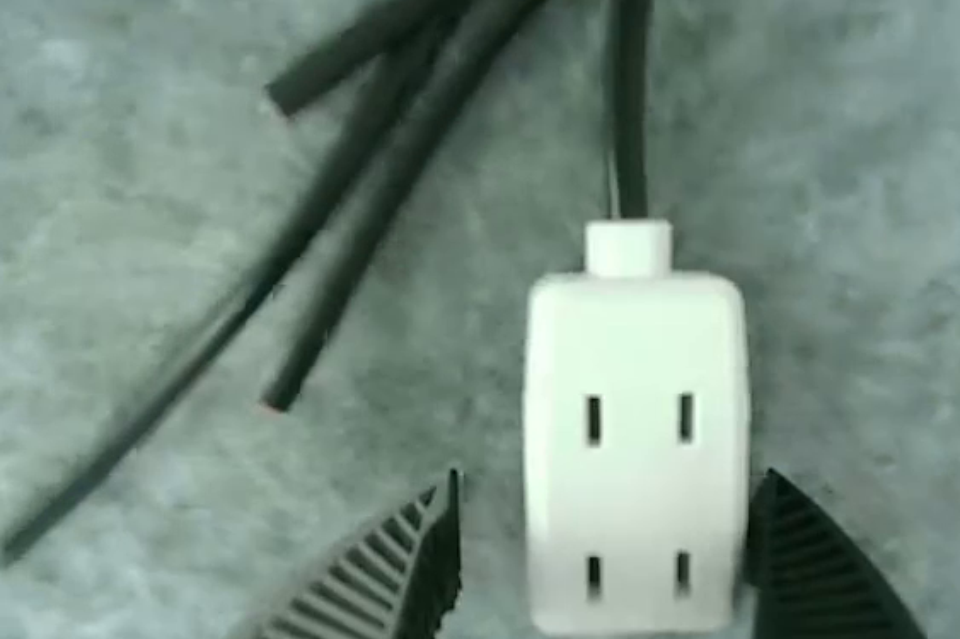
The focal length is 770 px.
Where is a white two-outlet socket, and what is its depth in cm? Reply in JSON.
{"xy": [635, 391], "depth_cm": 10.6}
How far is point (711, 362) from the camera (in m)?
0.10
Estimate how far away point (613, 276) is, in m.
0.11
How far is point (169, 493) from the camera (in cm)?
13.9
